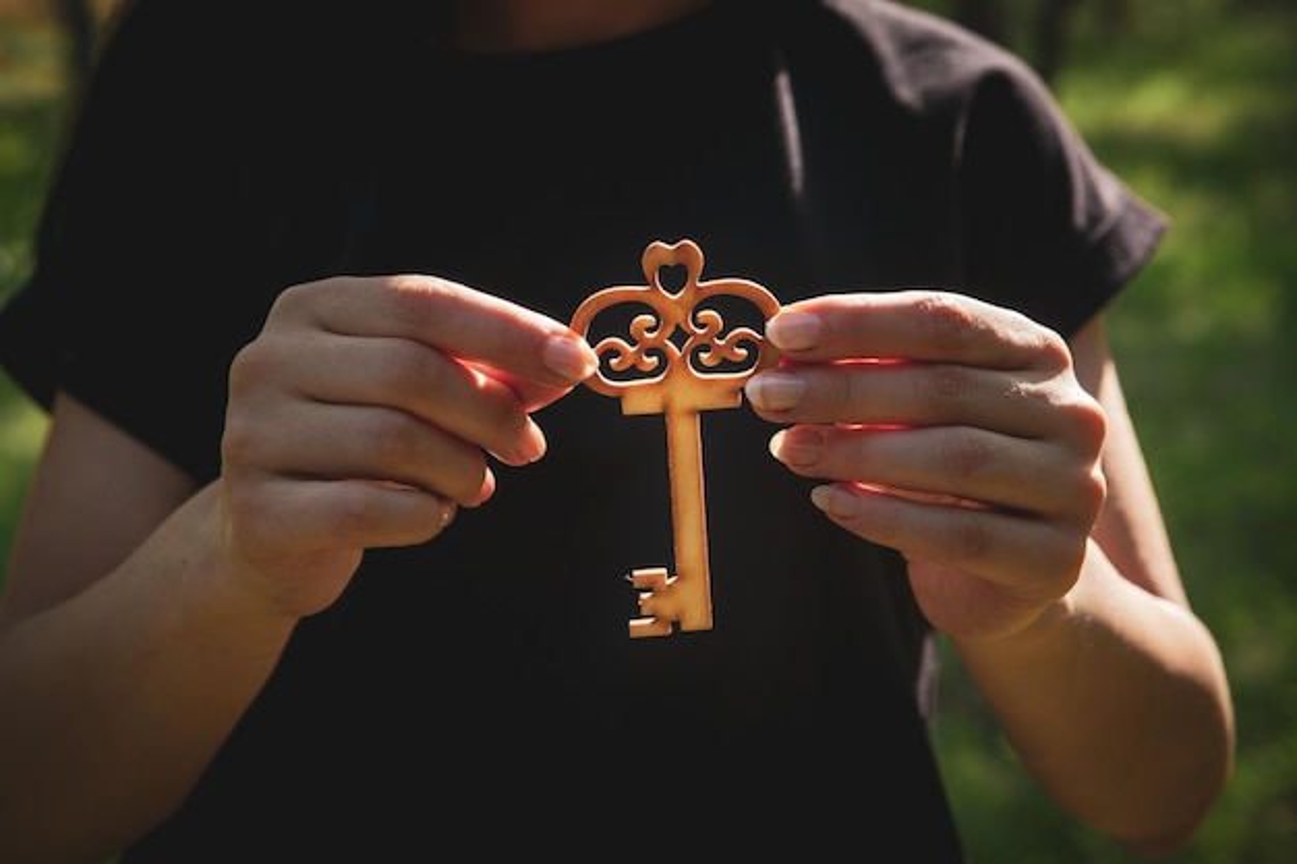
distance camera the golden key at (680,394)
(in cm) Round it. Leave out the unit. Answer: 55
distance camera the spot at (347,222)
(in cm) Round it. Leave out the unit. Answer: 60
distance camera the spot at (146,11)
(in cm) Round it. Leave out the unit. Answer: 62
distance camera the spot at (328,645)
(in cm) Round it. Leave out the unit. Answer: 61
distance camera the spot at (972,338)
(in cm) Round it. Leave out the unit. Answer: 51
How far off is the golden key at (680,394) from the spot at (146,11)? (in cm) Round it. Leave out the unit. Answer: 21
